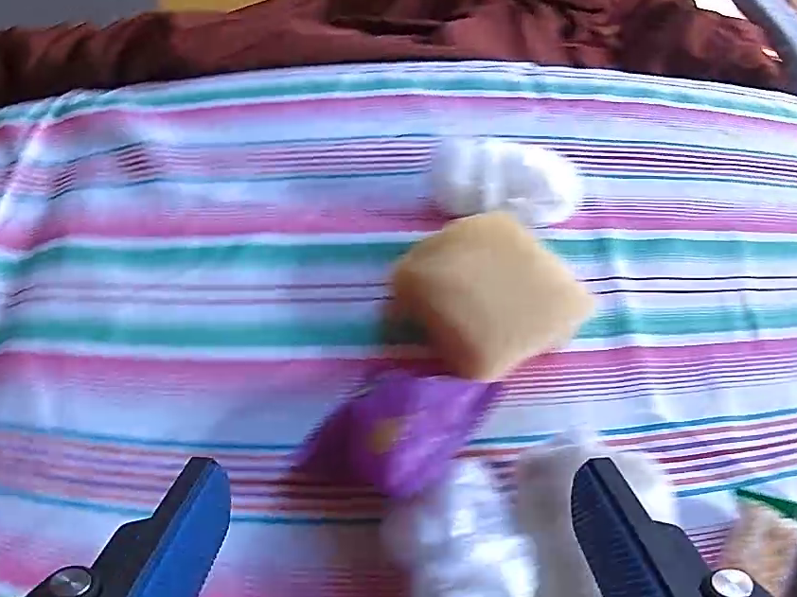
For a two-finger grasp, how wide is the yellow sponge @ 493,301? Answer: approx. 6.1 centimetres
